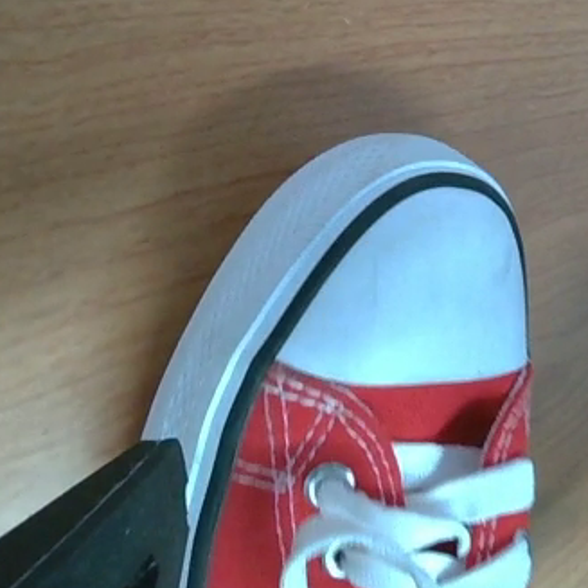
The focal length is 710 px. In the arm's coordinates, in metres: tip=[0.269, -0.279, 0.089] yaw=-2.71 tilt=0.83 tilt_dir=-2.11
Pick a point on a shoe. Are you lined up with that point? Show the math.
Shoe: pixel (346, 392)
Going straight down, the gripper lands at: (244, 418)
Error right in the image ≈ 0.016 m
Error up in the image ≈ 0.005 m
Image right, in the arm's axes = (cos(yaw), sin(yaw)) = (cos(-2.71), sin(-2.71)) = (-0.908, -0.418)
Image up, in the arm's axes = (-sin(yaw), cos(yaw)) = (0.418, -0.908)
Move = error right × image right + error up × image up = 0.016 × (-0.908, -0.418) + 0.005 × (0.418, -0.908) = (-0.012, -0.011) m
Goal = tip + move = (0.269, -0.279) + (-0.012, -0.011) = (0.257, -0.290) m
Length of the move = √((-0.012)² + (-0.011)²) = 0.016 m
Lined up (within 0.02 m)? 0.016 < 0.02, so yes
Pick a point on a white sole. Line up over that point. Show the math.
White sole: pixel (333, 189)
Going straight down, the gripper lands at: (244, 418)
Error right in the image ≈ 0.019 m
Error up in the image ≈ 0.043 m
Image right, in the arm's axes = (cos(yaw), sin(yaw)) = (cos(-2.71), sin(-2.71)) = (-0.908, -0.418)
Image up, in the arm's axes = (-sin(yaw), cos(yaw)) = (0.418, -0.908)
Move = error right × image right + error up × image up = 0.019 × (-0.908, -0.418) + 0.043 × (0.418, -0.908) = (0.001, -0.047) m
Goal = tip + move = (0.269, -0.279) + (0.001, -0.047) = (0.270, -0.326) m
Length of the move = √(0.001² + (-0.047)²) = 0.047 m
Lined up before moving (within 0.02 m)? 0.047 ≥ 0.02, so no
